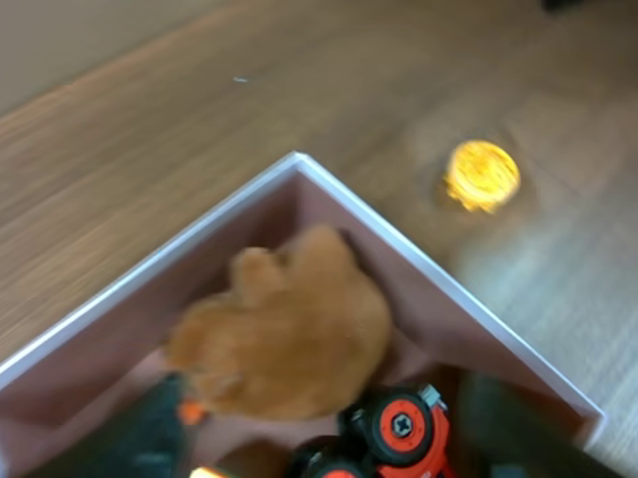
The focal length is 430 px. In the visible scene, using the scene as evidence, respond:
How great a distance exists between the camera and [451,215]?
32.9 cm

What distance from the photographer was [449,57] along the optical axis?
1.357 ft

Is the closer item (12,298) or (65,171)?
(12,298)

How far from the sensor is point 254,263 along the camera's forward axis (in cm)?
20.8

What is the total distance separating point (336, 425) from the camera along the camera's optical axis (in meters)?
0.25

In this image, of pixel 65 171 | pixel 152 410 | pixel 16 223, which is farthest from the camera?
pixel 65 171

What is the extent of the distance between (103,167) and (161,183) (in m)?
0.05

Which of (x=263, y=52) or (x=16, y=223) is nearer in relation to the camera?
(x=16, y=223)

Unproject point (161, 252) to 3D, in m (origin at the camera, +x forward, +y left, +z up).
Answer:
(0.204, 0.074, -0.007)

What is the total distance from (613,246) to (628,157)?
99 mm

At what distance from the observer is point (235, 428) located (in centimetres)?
25.0

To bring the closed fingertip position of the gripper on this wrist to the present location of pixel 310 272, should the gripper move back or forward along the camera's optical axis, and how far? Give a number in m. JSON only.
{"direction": "forward", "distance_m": 0.115}

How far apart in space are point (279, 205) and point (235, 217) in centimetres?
3.2

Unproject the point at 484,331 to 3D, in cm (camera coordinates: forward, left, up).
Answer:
(20.4, -7.9, -4.4)

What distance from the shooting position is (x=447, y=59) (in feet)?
1.35

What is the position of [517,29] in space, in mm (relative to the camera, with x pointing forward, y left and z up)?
(440, -206, 217)

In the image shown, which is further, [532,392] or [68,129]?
[68,129]

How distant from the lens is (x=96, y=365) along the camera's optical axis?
22.6cm

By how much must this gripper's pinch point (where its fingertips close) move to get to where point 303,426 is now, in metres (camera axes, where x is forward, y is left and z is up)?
(0.156, 0.010, -0.076)

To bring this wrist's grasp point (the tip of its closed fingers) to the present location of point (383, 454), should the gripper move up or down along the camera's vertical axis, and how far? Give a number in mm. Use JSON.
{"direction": "down", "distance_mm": 64}

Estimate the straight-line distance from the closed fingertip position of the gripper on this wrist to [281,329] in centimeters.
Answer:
10.9

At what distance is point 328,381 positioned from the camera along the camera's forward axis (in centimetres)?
20.5

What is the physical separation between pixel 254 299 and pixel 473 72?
327 millimetres

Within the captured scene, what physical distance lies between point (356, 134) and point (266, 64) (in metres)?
0.11

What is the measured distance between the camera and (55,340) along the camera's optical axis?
188mm

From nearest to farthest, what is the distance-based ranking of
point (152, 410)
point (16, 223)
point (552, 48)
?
point (152, 410) → point (16, 223) → point (552, 48)

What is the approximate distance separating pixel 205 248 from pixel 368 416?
116mm
